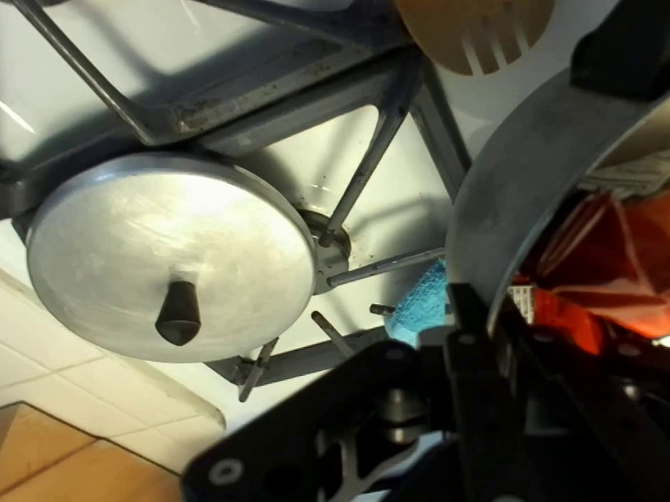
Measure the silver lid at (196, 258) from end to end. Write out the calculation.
True size ≈ 14.6 cm
Edges: (27, 249), (314, 265)
Apparent size = √((314 − 27)² + (265 − 249)²) = 287 px
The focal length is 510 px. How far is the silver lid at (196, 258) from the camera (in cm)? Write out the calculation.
Distance = focal length × true size / apparent size = 510 × 14.6 / 287 = 25.9 cm
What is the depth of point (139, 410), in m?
0.464
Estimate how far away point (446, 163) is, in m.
0.282
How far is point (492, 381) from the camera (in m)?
0.102
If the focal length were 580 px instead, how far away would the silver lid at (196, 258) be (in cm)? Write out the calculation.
Distance = focal length × true size / apparent size = 580 × 14.6 / 287 = 29.5 cm
